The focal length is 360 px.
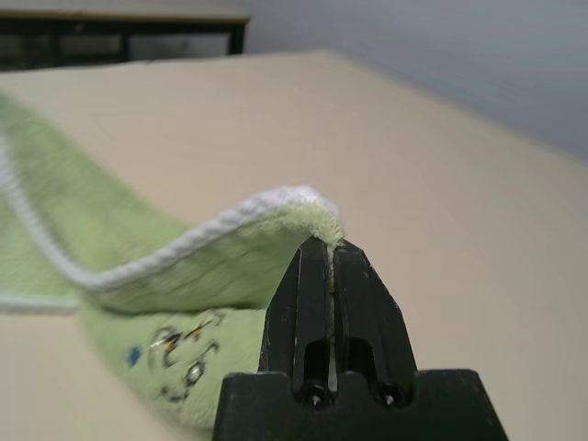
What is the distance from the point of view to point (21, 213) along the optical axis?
0.327 m

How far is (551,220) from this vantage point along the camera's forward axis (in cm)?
55.1

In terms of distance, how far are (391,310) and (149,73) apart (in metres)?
0.732

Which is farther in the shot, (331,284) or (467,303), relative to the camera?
(467,303)

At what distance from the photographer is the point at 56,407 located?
0.217 m

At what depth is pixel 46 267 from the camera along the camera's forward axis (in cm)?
26.4

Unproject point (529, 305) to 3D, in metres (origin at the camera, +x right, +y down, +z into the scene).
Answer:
(0.258, 0.090, 0.388)

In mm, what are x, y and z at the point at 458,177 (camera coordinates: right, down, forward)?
(281, -73, 600)

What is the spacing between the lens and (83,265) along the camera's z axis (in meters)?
0.266

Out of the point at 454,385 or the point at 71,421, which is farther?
the point at 71,421

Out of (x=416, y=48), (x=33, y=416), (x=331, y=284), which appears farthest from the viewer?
(x=416, y=48)

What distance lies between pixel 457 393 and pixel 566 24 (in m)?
1.182

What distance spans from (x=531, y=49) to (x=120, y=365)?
1178 millimetres

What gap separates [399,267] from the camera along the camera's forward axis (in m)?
0.394

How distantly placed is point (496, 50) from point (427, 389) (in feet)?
3.930

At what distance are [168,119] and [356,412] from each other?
564 mm

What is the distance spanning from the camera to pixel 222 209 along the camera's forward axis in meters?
0.409

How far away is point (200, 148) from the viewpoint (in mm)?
505

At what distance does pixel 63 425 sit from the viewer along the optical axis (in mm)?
210

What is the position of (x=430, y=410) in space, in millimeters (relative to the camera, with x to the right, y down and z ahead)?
(24, 32, 61)

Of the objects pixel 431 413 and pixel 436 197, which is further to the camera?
pixel 436 197

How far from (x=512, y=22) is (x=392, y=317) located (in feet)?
3.893

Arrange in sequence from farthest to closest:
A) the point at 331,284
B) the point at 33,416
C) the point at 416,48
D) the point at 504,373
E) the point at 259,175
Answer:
the point at 416,48 → the point at 259,175 → the point at 504,373 → the point at 33,416 → the point at 331,284
